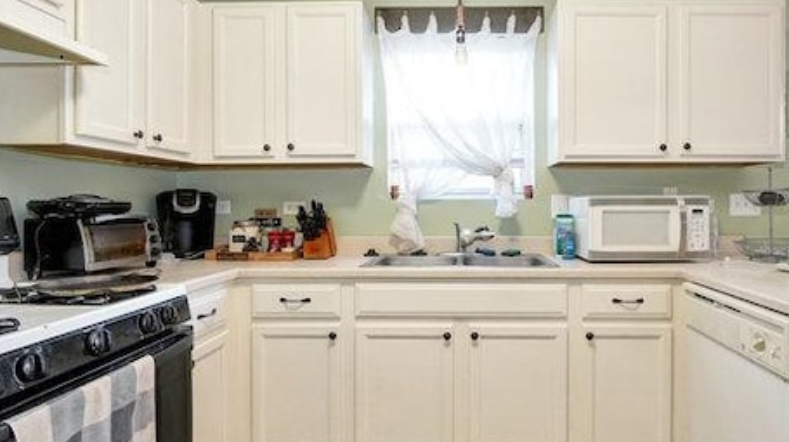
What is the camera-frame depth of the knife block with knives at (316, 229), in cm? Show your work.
Edge pixels: (313, 199), (322, 260)
True size across the view ≈ 30.5 cm
Size in the image = sqrt((322 - 313)^2 + (260 - 199)^2) = 62 px
Focal length ≈ 510 px
Distance from the camera = focal length * true size / size in the image = 510 * 30.5 / 62 = 250.9 cm
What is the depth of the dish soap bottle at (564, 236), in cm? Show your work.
Edge pixels: (564, 212), (565, 260)
True size across the view ≈ 24.2 cm
Size in the image = sqrt((565 - 564)^2 + (260 - 212)^2) = 48 px
Distance from the camera = focal length * true size / size in the image = 510 * 24.2 / 48 = 257.1 cm
